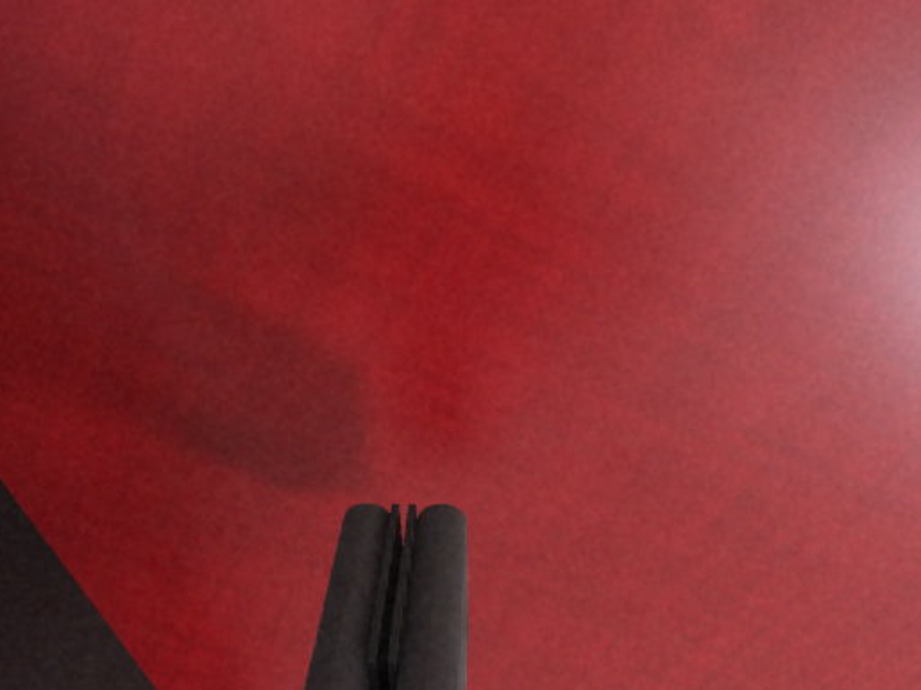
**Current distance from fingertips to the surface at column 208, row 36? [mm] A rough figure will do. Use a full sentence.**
From the end effector fingertips to the surface at column 208, row 36 it is 63mm.

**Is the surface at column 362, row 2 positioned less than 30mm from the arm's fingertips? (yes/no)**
No

